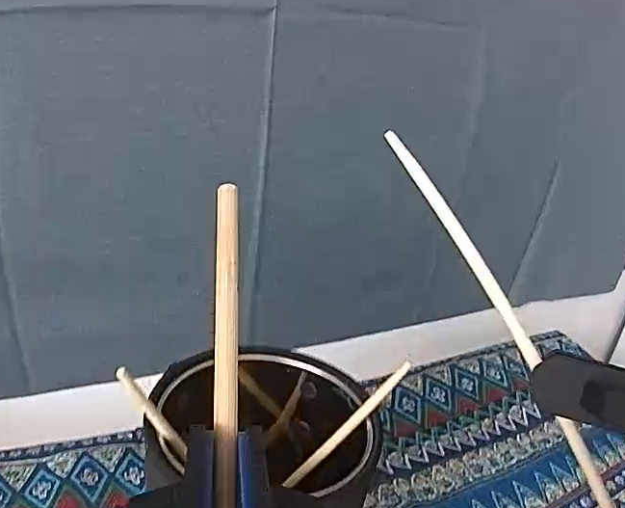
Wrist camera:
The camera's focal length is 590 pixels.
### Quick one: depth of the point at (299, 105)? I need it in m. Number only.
0.450

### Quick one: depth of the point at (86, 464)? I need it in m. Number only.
0.401

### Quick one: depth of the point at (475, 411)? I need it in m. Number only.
0.536

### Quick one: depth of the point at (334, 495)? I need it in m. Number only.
0.224

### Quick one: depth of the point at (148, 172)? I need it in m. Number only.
0.415

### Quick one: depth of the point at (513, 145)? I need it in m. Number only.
0.584

